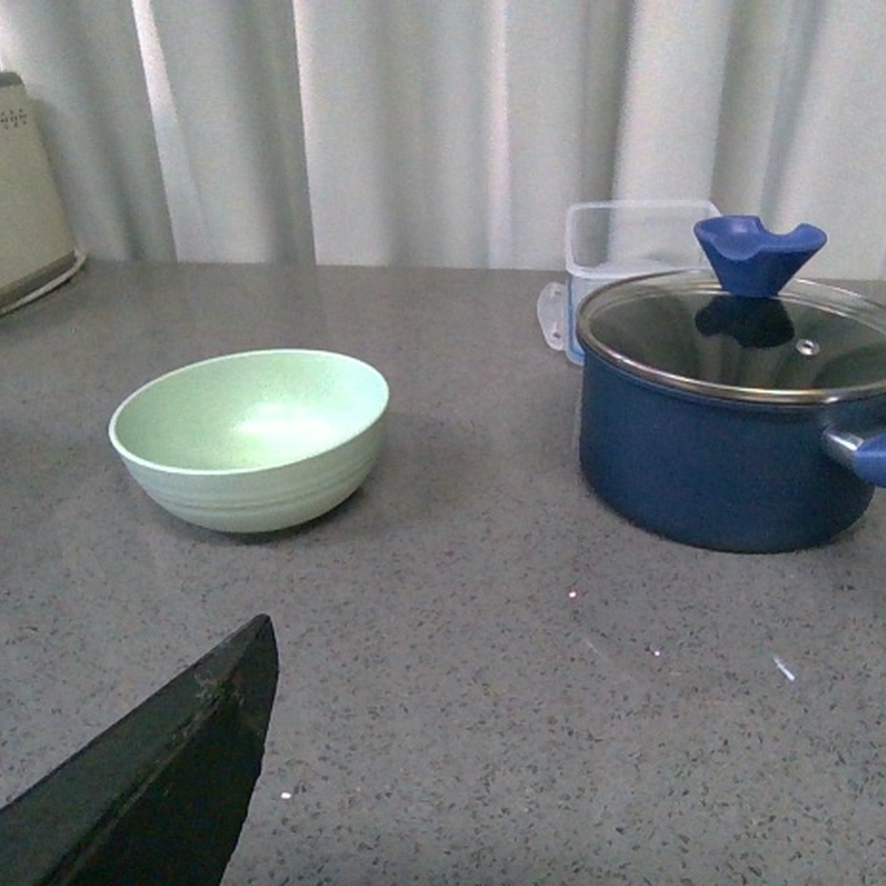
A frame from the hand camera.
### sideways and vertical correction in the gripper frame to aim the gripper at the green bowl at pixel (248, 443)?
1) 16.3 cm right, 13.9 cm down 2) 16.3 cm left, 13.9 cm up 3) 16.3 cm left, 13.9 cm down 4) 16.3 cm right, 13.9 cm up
3)

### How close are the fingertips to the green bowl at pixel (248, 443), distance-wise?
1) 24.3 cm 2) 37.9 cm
2)

